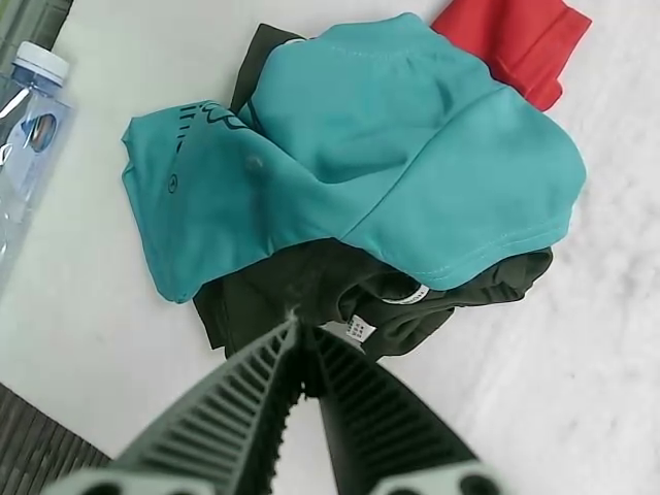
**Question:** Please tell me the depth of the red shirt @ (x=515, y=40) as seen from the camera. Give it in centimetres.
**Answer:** ~26.3 cm

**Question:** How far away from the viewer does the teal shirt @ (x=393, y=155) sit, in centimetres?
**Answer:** ~21.9 cm

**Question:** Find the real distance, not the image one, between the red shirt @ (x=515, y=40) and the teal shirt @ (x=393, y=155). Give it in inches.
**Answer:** ~4.4 in

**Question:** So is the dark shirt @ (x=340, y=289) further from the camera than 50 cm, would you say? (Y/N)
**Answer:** N

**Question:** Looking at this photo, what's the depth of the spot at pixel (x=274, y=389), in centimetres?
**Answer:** ~9.9 cm

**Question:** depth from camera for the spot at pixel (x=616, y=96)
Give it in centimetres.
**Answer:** ~26.7 cm

